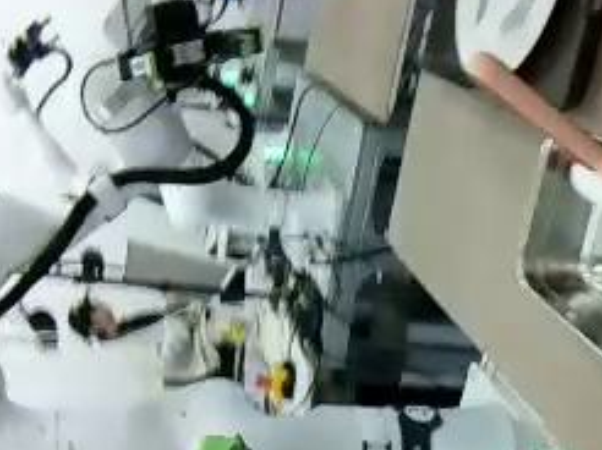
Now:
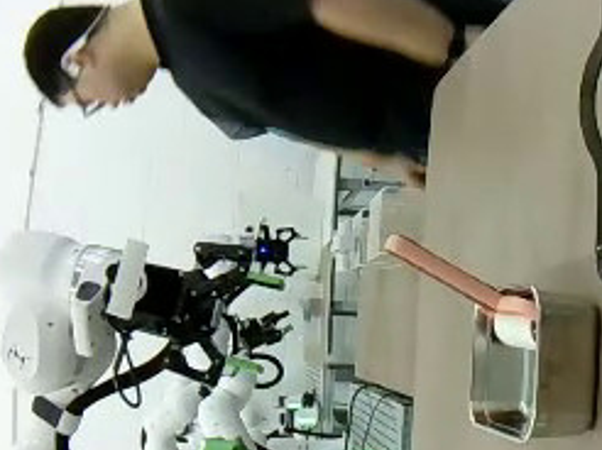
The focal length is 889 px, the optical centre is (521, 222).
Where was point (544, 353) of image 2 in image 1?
out of view
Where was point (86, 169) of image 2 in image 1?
out of view
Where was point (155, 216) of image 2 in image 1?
out of view
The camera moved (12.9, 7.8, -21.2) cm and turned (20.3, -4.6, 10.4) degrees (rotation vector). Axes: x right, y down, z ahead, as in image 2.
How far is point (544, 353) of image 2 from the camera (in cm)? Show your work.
In image 1: out of view, so can't triangulate
Depth ≈ 66.5 cm
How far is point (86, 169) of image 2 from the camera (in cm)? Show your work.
In image 1: out of view, so can't triangulate
Depth ≈ 435.2 cm
